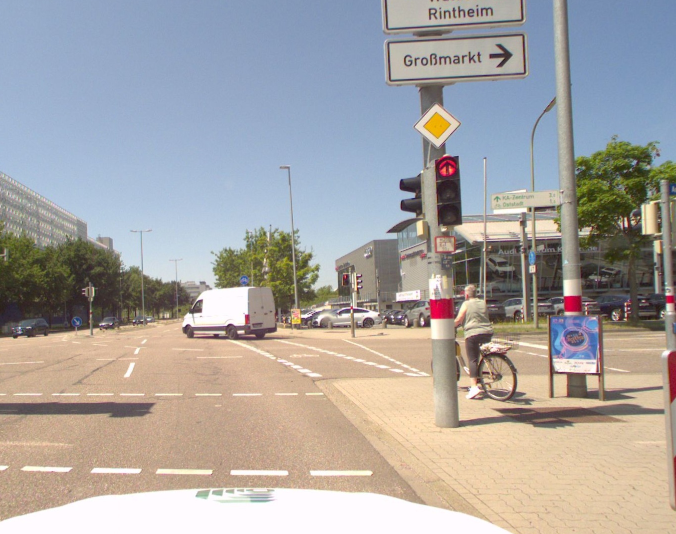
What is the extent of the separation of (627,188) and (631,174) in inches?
48.2

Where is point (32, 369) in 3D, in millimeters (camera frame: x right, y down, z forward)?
(-7847, 2596, 11068)

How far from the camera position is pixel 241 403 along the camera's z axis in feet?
24.3

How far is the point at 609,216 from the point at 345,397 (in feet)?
58.4

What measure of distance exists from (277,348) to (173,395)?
944 cm

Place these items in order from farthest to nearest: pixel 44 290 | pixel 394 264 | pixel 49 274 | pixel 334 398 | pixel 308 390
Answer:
pixel 394 264 → pixel 44 290 → pixel 49 274 → pixel 308 390 → pixel 334 398

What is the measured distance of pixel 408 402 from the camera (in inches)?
302

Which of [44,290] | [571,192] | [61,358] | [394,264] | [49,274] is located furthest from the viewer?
[394,264]

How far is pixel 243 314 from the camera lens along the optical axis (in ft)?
73.8

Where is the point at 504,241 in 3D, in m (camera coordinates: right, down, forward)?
(13.71, -2.02, 46.37)

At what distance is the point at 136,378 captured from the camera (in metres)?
9.71

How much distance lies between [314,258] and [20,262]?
141 feet

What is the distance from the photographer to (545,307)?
98.6 feet

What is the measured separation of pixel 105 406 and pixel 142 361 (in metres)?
6.62

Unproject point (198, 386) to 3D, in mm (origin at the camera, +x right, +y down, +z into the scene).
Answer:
(-2625, 2230, 8733)

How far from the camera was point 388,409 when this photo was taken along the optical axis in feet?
23.5

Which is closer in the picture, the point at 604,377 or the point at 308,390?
the point at 308,390

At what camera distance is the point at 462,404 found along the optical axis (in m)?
7.59

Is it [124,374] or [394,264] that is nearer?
[124,374]

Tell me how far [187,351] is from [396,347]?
284 inches

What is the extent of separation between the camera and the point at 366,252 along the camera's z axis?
8301cm

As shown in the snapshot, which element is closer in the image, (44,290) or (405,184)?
(405,184)

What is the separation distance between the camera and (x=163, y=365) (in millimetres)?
12087
